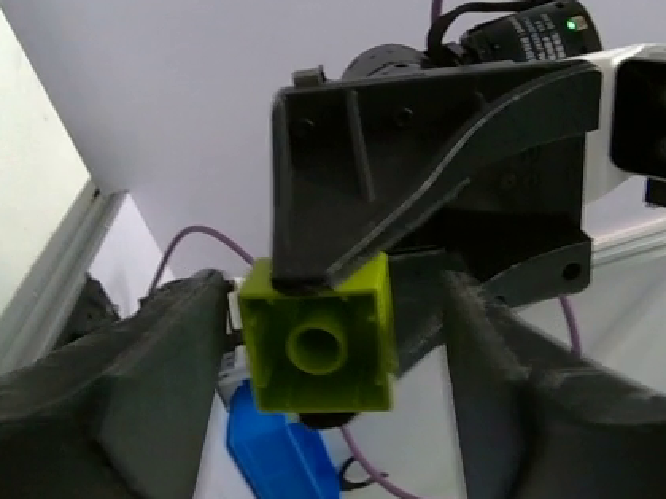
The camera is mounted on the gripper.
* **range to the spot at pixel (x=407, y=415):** 103.4 centimetres
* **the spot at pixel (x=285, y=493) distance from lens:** 91.2 centimetres
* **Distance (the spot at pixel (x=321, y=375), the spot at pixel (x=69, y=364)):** 6.4 centimetres
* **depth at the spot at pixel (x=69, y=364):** 9.0 centimetres
